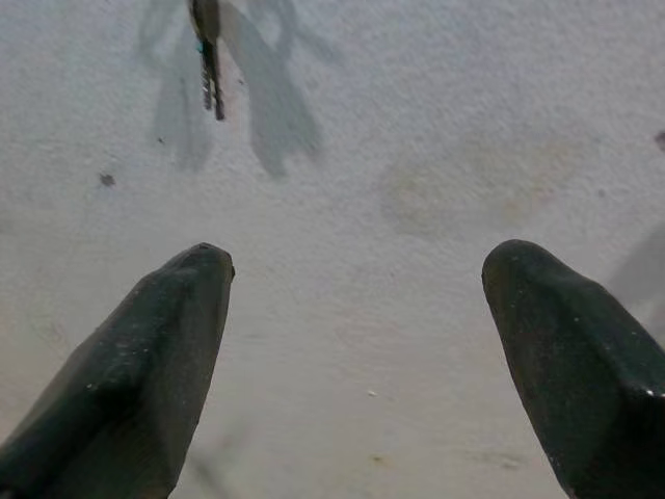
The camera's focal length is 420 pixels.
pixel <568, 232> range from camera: 17 cm
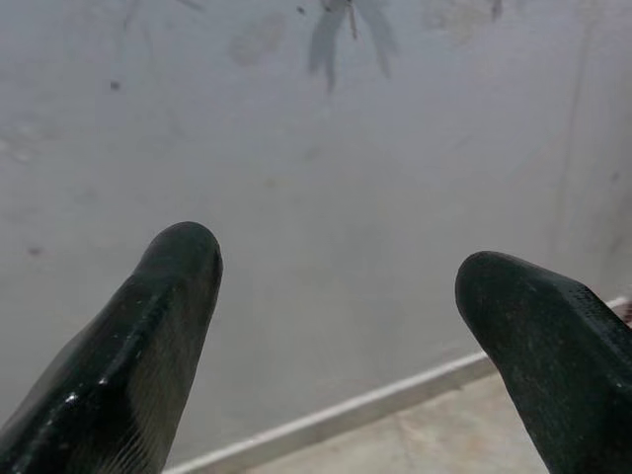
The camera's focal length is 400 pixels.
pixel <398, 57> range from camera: 56 cm
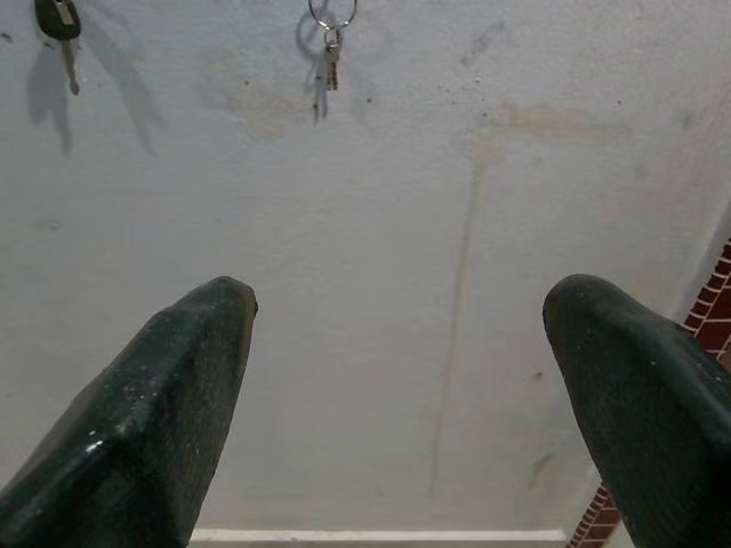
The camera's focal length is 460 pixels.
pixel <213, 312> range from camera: 8 cm
